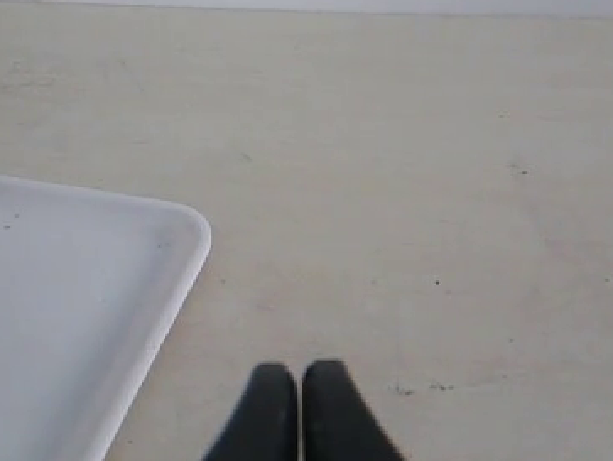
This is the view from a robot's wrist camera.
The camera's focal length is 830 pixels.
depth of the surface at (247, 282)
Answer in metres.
0.401 m
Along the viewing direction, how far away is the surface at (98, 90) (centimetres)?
55.3 cm
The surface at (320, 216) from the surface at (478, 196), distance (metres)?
0.091 m
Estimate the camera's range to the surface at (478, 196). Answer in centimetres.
46.1 cm
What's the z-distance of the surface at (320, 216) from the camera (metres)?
0.444 m
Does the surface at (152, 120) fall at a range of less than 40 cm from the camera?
No
